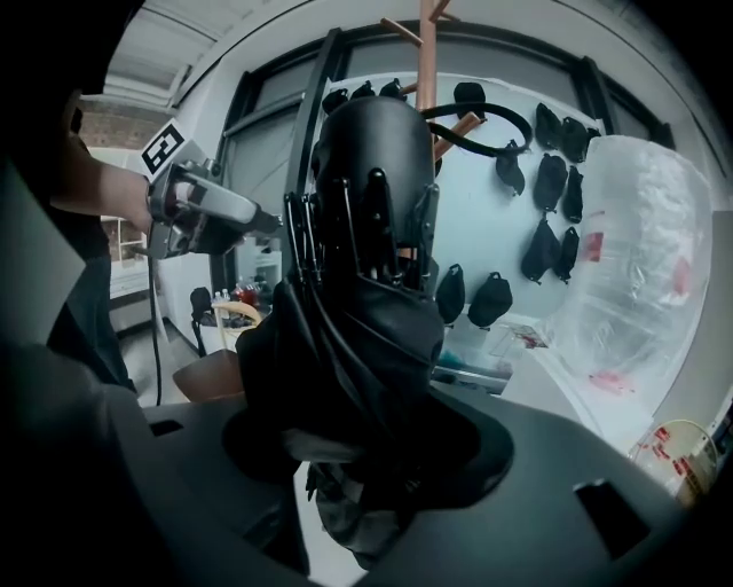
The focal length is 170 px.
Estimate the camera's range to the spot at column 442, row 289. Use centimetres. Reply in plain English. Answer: Looks like 72.5 cm.
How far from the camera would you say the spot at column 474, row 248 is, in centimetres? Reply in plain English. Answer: The spot at column 474, row 248 sits about 67.8 cm away.
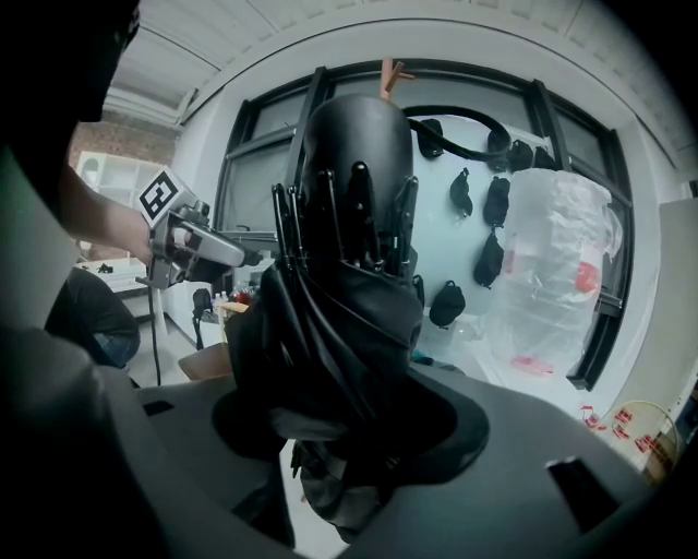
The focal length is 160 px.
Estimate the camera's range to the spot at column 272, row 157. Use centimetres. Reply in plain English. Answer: Looks like 102.7 cm.
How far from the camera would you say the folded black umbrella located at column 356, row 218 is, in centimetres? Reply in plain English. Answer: The folded black umbrella located at column 356, row 218 sits about 7.4 cm away.
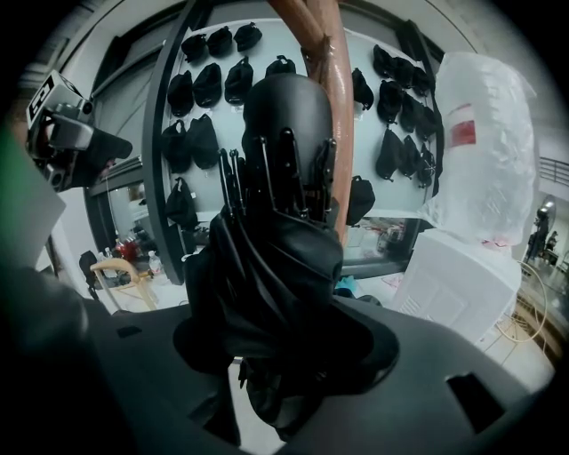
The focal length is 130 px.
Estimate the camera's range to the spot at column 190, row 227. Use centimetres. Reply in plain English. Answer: Looks like 64.4 cm.
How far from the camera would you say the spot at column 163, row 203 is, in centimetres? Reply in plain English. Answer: The spot at column 163, row 203 sits about 53.2 cm away.
